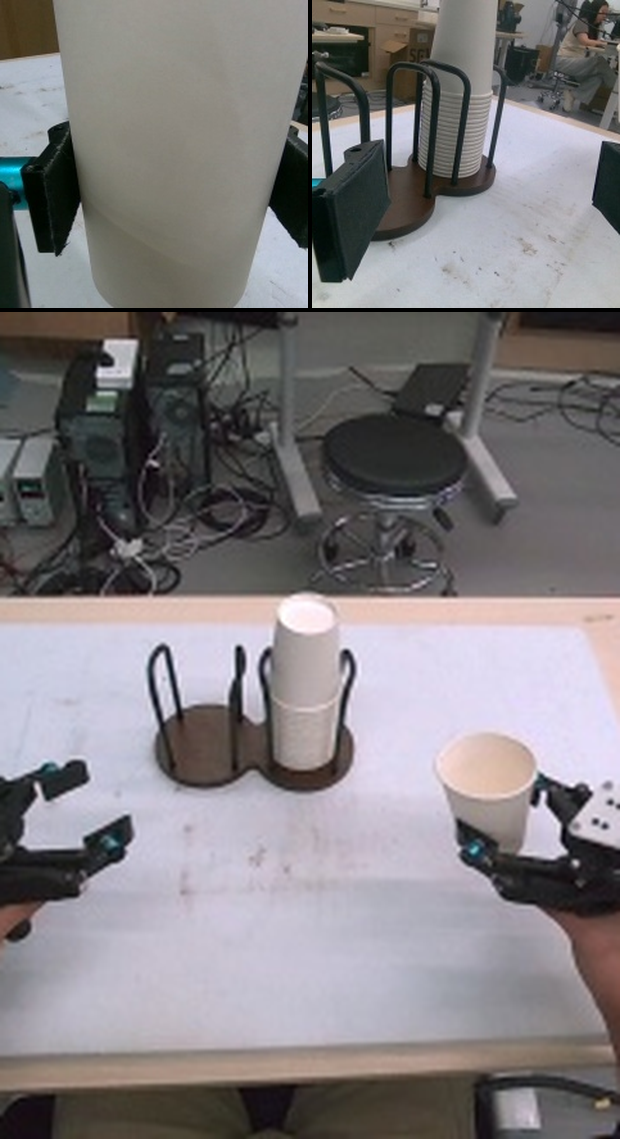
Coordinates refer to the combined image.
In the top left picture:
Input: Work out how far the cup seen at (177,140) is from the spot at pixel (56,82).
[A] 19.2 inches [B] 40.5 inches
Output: [A]
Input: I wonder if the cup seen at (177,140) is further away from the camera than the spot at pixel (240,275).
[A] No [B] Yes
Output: [A]
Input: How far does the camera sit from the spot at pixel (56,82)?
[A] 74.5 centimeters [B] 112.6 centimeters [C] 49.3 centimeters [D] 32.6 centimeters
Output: [C]
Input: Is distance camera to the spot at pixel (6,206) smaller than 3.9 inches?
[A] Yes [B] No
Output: [A]
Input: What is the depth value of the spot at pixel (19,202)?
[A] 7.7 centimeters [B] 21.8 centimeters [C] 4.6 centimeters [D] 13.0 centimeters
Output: [A]
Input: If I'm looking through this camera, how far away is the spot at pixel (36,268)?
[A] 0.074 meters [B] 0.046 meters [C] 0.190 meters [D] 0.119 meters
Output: [C]
